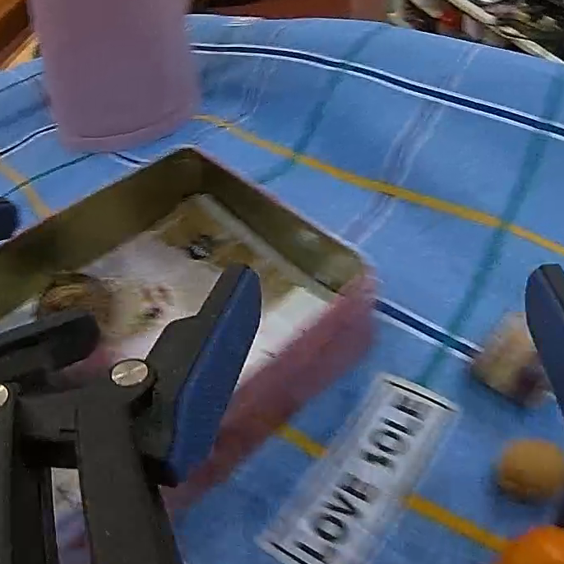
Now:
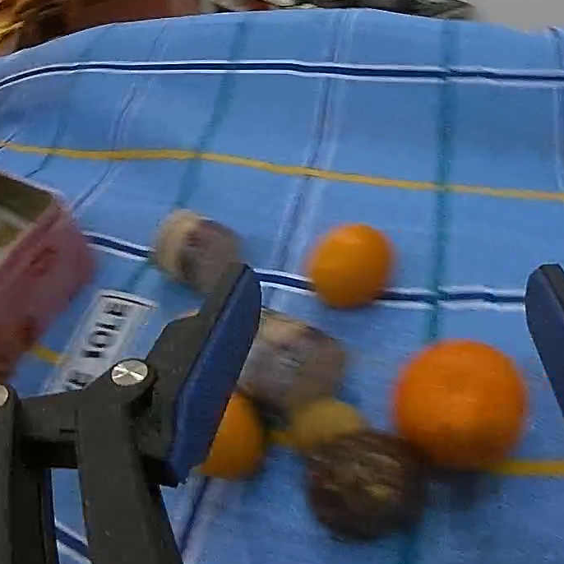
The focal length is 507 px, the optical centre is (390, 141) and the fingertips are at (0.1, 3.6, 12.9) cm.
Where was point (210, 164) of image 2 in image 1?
[515, 239]
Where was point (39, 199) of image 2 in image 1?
[292, 228]
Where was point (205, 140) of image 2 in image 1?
[509, 207]
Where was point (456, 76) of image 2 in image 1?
out of view
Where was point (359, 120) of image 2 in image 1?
out of view
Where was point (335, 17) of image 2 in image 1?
out of view
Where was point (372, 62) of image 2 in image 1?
out of view
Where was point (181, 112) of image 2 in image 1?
[479, 162]
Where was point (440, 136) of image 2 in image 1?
out of view
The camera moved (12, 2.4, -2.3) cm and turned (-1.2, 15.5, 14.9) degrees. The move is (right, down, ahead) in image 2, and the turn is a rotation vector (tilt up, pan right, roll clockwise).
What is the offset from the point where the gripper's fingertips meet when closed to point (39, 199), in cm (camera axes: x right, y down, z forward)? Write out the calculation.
Match in image 1: (292, 228)
Lens distortion: too large to triangulate
Estimated depth ≈ 23.5 cm
Right of the camera ≈ -19.9 cm
Down from the camera ≈ 3.3 cm
Offset = (right, down, depth) - fingertips = (-19.9, 3.3, 23.5) - (0.1, 3.6, 12.9) = (-20.0, -0.3, 10.6) cm
Between the fingers? no
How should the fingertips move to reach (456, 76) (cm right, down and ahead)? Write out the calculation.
Match in image 1: out of view, so can't triangulate
Estimated depth ≈ 31.8 cm
Right of the camera = (x - centre x) · depth / focal length = (456 - 390) · 31.8 / 507 = 4.1 cm
Down from the camera = (y - centre y) · depth / focal length = (76 - 141) · 31.8 / 507 = -4.1 cm
Offset = (right, down, depth) - fingertips = (4.1, -4.1, 31.8) - (0.1, 3.6, 12.9) = (4.0, -7.7, 18.9) cm
Between the fingers? no
